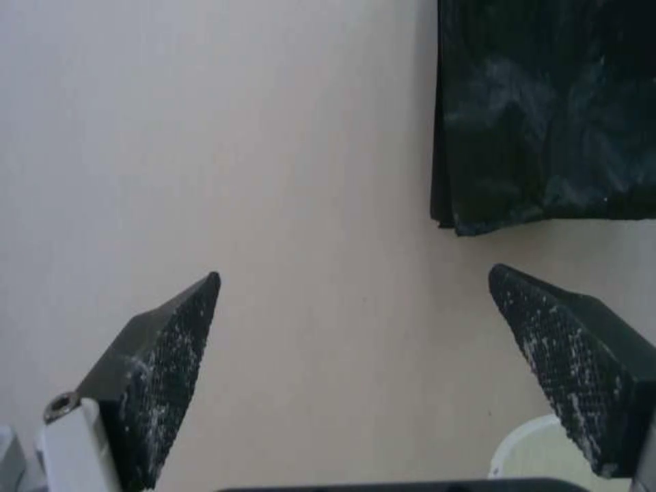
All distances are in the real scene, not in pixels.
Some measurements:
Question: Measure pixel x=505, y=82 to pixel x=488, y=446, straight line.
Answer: 42.7 cm

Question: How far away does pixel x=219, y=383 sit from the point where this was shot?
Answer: 57.1 cm

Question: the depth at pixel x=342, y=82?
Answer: 44.8 cm

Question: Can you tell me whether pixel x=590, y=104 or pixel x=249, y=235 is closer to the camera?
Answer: Pixel x=590, y=104

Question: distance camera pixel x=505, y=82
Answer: 39.2 cm

